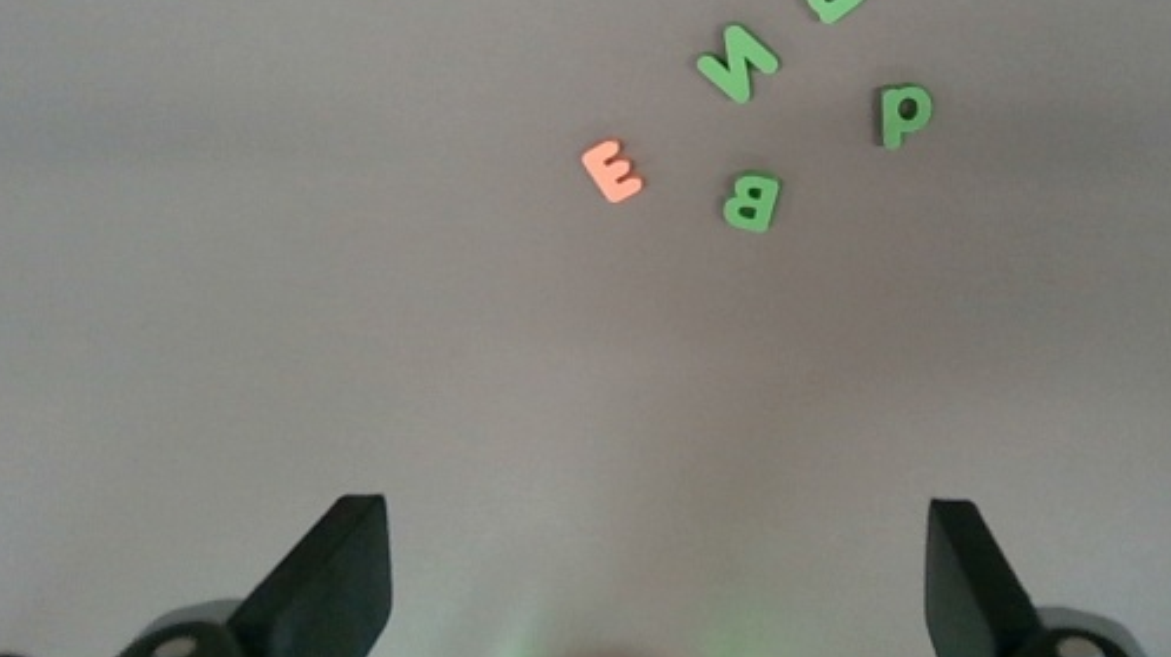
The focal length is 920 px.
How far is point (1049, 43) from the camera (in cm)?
45.9
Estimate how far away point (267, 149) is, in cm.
48.6
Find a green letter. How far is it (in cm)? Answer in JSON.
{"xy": [745, 52], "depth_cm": 45.4}
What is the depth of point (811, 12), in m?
0.454
